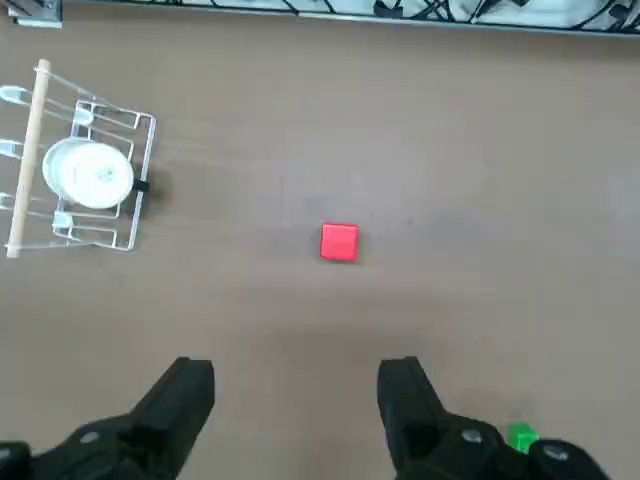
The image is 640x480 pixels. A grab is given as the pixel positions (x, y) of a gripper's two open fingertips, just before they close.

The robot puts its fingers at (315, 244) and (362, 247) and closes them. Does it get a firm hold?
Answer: Yes

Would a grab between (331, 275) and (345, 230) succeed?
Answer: No

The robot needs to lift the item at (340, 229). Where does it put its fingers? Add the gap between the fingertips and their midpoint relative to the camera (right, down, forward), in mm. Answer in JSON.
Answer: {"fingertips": [[315, 239], [362, 243]], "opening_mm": 74, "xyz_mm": [26, -4, 622]}

